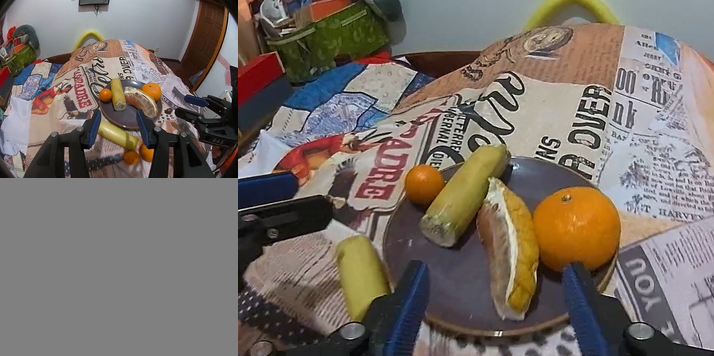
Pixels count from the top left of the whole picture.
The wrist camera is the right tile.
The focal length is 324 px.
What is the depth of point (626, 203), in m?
0.289
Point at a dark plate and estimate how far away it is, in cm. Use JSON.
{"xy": [451, 278], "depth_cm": 24.8}
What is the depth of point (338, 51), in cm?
130.7
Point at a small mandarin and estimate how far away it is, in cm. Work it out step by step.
Pixel: (426, 183)
Edge pixels: (410, 201), (434, 168)
Apparent size = sqrt((434 - 410)^2 + (201 - 168)^2) = 41 px
True size: about 3.8 cm
Depth = focal length * true size / apparent size = 324 * 3.8 / 41 = 30.0 cm
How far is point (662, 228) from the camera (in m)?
0.256
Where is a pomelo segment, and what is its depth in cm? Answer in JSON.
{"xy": [510, 253], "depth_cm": 20.6}
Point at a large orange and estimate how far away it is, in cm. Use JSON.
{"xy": [576, 229], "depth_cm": 21.1}
